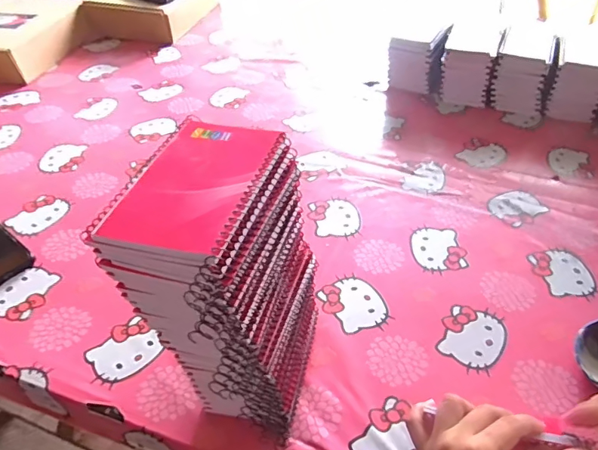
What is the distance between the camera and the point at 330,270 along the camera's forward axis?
0.598m

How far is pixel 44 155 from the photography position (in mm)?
847

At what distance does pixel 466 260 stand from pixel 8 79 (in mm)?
994

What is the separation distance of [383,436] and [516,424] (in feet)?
0.509

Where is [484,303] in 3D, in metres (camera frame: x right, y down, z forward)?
(0.231, 0.098, 0.534)

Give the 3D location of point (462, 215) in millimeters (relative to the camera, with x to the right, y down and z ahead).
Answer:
(244, -13, 650)

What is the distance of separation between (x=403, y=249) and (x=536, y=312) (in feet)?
0.614

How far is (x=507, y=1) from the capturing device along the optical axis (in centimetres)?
173.1

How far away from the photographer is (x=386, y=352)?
1.646 feet

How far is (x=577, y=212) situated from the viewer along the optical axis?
2.081 ft

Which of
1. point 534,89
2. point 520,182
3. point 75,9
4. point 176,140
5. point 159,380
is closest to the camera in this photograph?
point 176,140

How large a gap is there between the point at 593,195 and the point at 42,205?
841mm

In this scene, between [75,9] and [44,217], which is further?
[75,9]

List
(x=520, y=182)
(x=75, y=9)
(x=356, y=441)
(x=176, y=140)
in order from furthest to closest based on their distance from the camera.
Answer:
(x=75, y=9) → (x=520, y=182) → (x=356, y=441) → (x=176, y=140)

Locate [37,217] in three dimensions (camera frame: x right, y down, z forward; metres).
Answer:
(-0.373, -0.007, 0.724)

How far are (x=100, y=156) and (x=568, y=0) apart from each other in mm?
1637

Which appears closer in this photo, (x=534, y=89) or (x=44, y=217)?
(x=44, y=217)

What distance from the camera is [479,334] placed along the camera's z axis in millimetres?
504

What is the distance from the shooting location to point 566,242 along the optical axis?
59.1 centimetres

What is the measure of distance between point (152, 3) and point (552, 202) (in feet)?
3.237

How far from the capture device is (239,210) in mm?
299

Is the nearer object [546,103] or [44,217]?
[44,217]

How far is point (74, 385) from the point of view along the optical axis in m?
0.517
